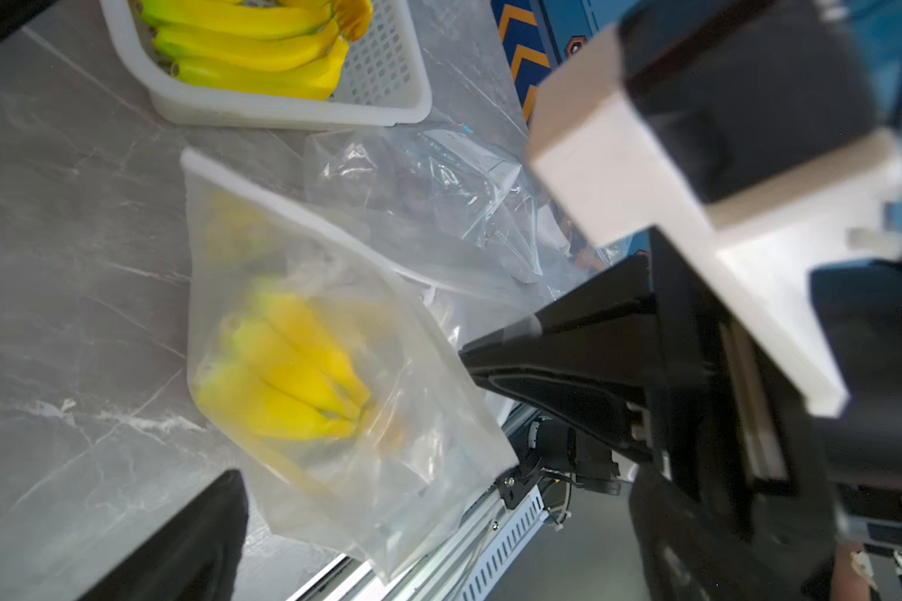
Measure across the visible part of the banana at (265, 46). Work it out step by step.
Physical size ~ 15.5 cm
Endpoints: (156, 49), (332, 45)
Size in the image = sqrt((332 - 156)**2 + (49 - 45)**2) = 176 px
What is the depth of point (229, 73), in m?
0.324
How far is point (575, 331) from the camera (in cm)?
14.1
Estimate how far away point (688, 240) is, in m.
0.071
